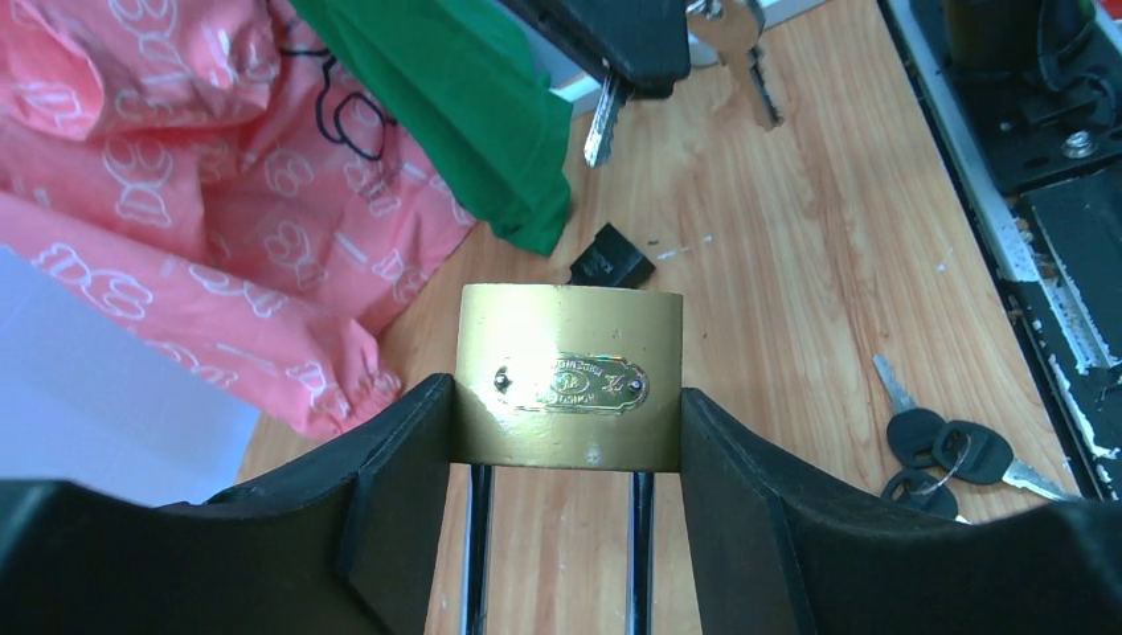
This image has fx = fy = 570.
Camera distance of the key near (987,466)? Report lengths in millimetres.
243 millimetres
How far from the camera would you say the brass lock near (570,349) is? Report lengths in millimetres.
138 millimetres
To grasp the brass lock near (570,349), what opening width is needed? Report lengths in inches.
2.2 inches
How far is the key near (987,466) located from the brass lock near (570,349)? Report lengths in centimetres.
21.5 centimetres
